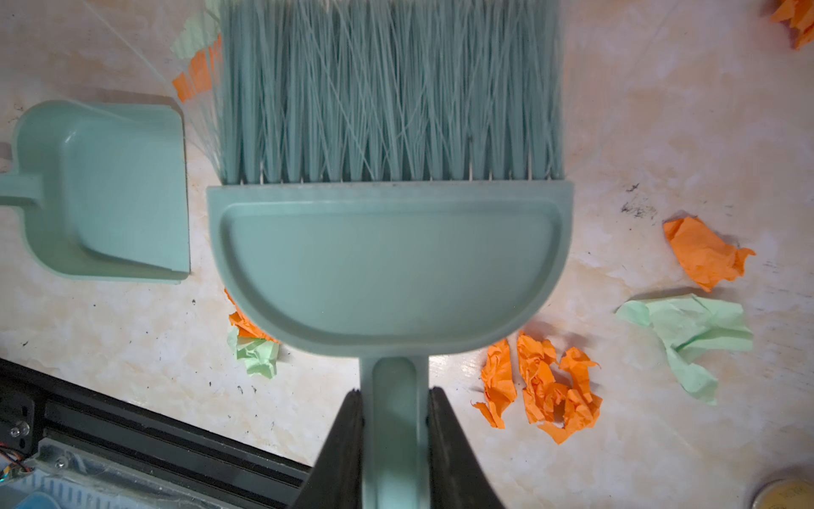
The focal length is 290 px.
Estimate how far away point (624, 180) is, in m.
0.222
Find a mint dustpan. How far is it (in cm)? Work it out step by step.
Pixel: (94, 184)
Edge pixels: (92, 278), (99, 104)
Size in pixels = sqrt((99 - 92)^2 + (278 - 104)^2) = 174 px
True size: about 14.8 cm
Depth = focal length * true size / size in pixels = 290 * 14.8 / 174 = 24.7 cm
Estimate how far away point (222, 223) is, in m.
0.093
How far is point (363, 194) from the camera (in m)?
0.092
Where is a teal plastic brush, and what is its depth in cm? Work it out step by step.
Pixel: (391, 207)
Edge pixels: (214, 254), (566, 254)
Size in pixels = 566 - 214 = 352 px
True size: about 11.4 cm
Depth = focal length * true size / size in pixels = 290 * 11.4 / 352 = 9.4 cm
